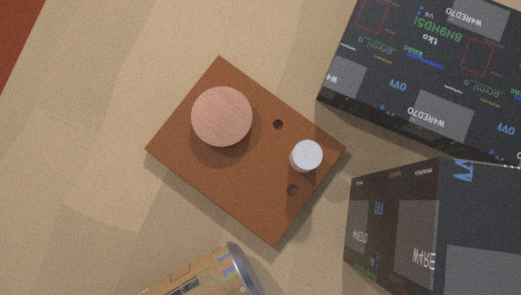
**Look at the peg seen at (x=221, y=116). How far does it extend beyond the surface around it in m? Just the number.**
0.011

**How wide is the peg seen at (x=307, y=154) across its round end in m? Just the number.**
0.021

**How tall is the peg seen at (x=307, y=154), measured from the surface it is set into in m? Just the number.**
0.027

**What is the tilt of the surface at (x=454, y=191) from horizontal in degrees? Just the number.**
0

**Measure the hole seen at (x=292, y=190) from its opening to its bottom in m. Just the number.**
0.004

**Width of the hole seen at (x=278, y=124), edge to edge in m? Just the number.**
0.008

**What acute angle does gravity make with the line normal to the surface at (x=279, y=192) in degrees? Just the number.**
0

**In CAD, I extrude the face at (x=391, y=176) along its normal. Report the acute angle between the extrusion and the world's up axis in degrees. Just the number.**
90

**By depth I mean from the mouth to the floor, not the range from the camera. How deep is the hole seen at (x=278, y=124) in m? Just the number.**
0.006

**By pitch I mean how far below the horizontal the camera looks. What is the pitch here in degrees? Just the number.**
82

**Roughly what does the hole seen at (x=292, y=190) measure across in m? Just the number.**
0.009

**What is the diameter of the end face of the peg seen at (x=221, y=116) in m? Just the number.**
0.046

